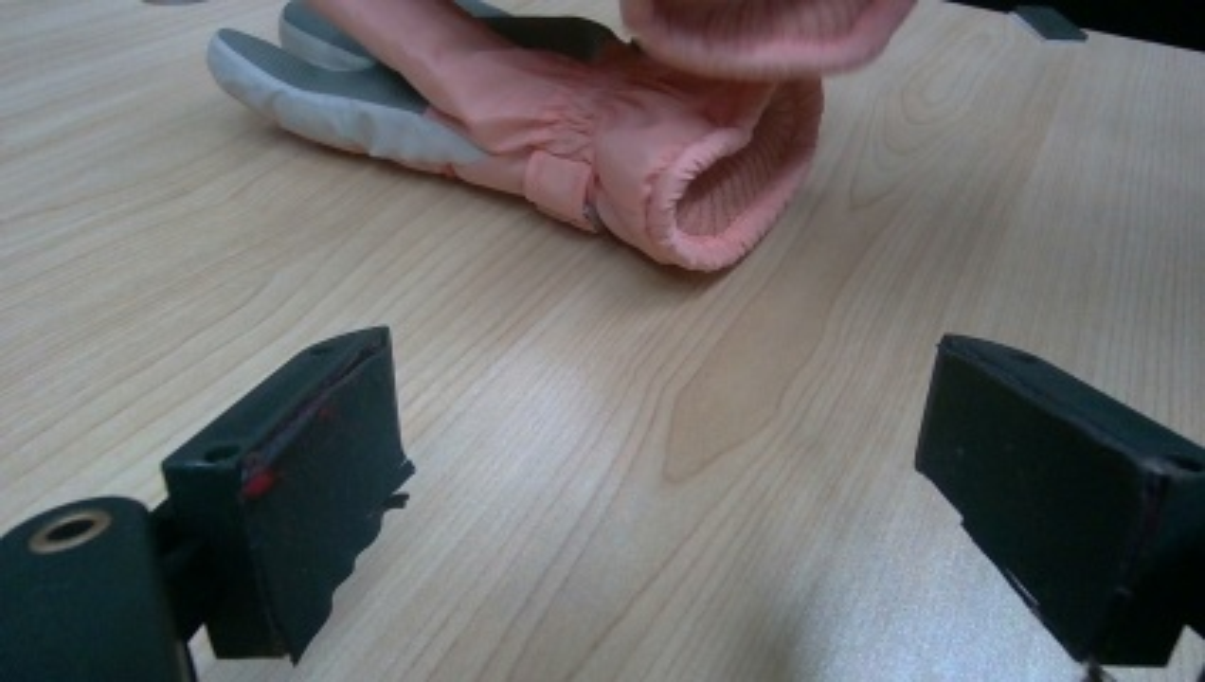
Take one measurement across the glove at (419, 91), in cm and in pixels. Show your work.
True size ≈ 20.9 cm
Edges: (211, 40), (796, 184)
Apparent size = sqrt((796 - 211)^2 + (184 - 40)^2) = 602 px
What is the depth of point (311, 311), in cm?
17.2
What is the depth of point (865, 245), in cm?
19.7
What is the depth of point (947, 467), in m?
0.089
